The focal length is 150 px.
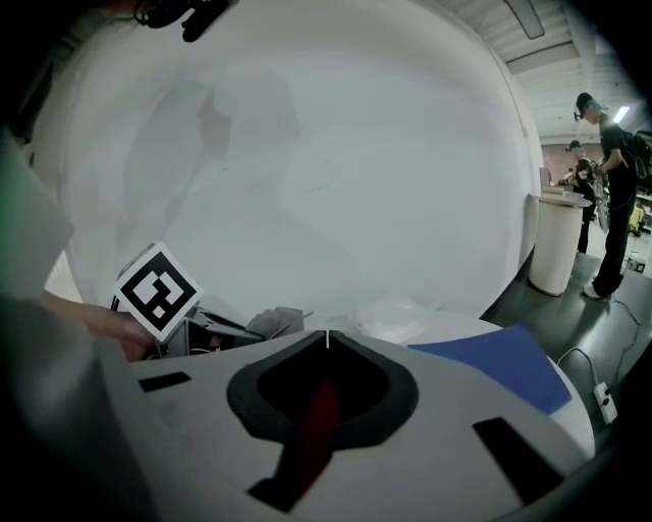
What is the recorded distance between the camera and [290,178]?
0.30m

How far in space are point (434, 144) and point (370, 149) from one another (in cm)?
24.7

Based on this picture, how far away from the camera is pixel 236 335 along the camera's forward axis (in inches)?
6.31

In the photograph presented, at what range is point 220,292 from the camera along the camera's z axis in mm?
314

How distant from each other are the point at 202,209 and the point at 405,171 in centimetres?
49.4

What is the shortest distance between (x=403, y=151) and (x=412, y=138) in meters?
0.06

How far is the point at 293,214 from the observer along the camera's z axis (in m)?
0.32

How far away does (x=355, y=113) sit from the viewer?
0.29 m

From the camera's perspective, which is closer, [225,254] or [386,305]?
[386,305]

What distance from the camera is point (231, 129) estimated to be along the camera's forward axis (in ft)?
0.78

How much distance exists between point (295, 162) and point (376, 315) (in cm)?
32.9

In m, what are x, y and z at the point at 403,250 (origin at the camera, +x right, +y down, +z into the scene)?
(0.217, -0.018, 0.408)

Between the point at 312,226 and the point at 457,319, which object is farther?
the point at 312,226

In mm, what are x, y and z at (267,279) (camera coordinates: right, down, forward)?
(-134, 52, 335)

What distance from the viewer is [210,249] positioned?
0.943 ft

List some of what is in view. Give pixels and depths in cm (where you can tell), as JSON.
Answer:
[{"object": "blue book", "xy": [505, 362]}, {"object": "cloth", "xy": [276, 323], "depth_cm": 21.9}]

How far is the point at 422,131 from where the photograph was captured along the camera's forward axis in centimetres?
33.5
